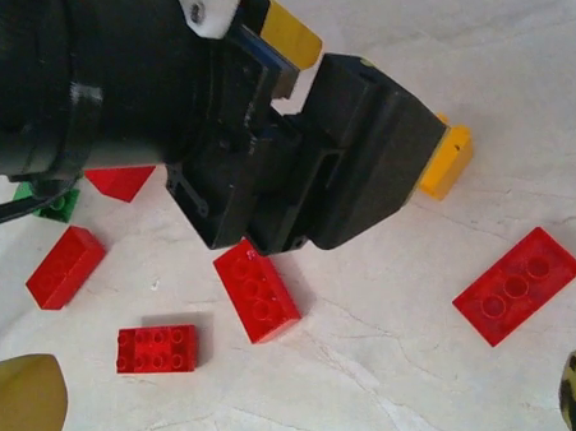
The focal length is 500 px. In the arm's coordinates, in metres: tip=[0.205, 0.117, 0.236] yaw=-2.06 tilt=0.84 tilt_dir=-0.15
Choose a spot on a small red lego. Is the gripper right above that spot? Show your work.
Small red lego: at (148, 348)
Where the gripper would land: (449, 362)
Error right in the image ≈ -0.204 m
Error up in the image ≈ 0.010 m
Image right, in the arm's axes = (cos(yaw), sin(yaw)) = (cos(-2.06), sin(-2.06)) = (-0.470, -0.883)
Image up, in the arm's axes = (-sin(yaw), cos(yaw)) = (0.883, -0.470)
Move = error right × image right + error up × image up = -0.204 × (-0.470, -0.883) + 0.010 × (0.883, -0.470) = (0.105, 0.175) m
New position = tip + move = (0.205, 0.117) + (0.105, 0.175) = (0.310, 0.292) m
Distance to move = √(0.105² + 0.175²) = 0.204 m
Lined up (within 0.02 m)? 0.204 ≥ 0.02, so no
